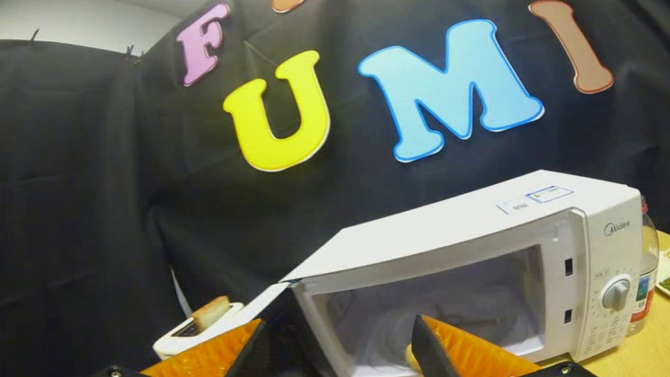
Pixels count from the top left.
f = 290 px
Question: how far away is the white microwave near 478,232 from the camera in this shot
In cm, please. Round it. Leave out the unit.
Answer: 24

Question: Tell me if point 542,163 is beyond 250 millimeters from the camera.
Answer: yes

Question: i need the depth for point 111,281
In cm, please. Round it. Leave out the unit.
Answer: 65

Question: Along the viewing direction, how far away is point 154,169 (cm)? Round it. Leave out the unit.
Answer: 88

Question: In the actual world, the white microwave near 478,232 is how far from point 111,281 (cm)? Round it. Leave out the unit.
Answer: 94

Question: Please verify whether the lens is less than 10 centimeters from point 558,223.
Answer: no

